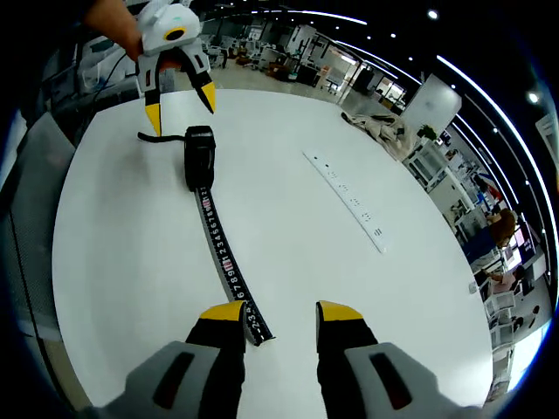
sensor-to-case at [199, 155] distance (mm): 231
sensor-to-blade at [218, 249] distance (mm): 225
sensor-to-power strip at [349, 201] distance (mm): 391
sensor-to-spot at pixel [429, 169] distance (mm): 1997
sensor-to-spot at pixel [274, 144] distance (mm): 419
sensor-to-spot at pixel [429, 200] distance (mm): 646
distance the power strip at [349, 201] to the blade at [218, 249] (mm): 294
